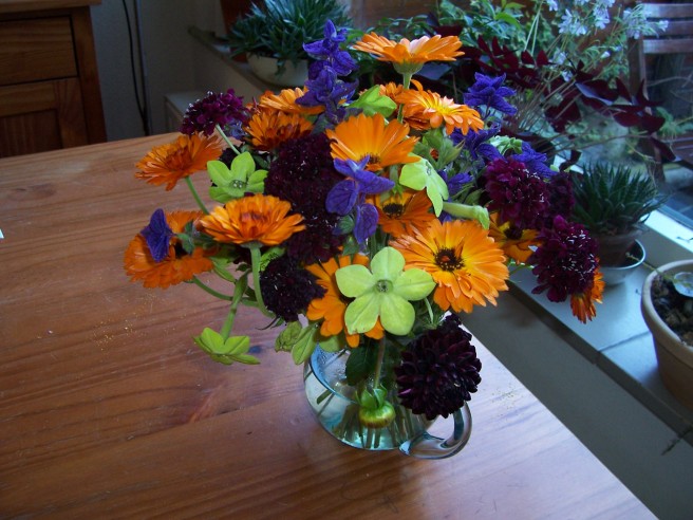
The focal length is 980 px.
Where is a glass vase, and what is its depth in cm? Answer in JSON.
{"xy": [386, 438], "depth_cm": 72.1}
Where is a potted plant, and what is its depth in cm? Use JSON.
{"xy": [615, 211], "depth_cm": 110.1}
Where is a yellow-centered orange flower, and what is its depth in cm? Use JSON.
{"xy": [457, 262], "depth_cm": 59.9}
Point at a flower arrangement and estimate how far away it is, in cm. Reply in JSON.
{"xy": [366, 221], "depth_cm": 57.7}
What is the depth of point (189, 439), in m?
0.738
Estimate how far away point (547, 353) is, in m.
1.223
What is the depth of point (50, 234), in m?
0.947
